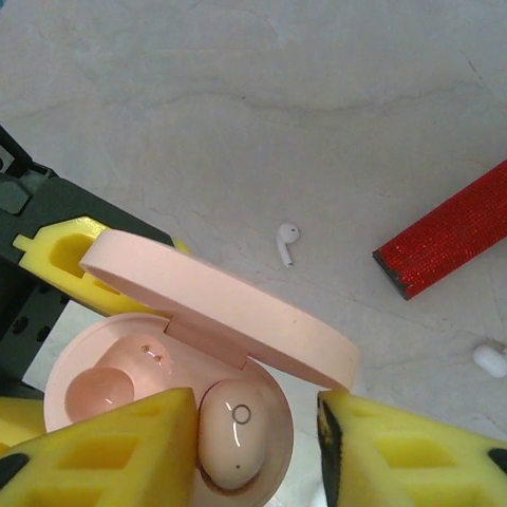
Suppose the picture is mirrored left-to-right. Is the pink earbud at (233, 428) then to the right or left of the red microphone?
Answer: right
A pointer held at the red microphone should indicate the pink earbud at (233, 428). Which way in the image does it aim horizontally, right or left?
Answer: left
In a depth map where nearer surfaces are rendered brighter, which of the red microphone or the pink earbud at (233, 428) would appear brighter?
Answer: the pink earbud
